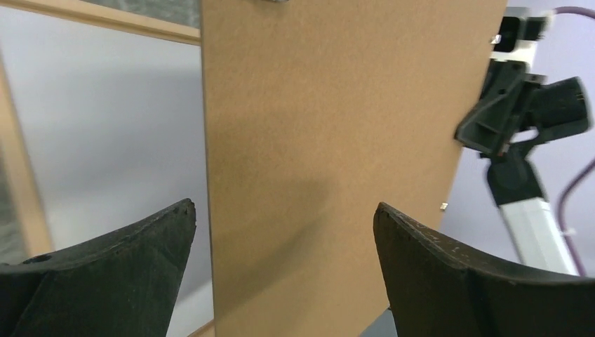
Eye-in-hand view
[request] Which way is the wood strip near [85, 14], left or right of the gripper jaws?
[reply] Left.
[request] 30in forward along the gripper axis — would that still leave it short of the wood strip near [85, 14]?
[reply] No.
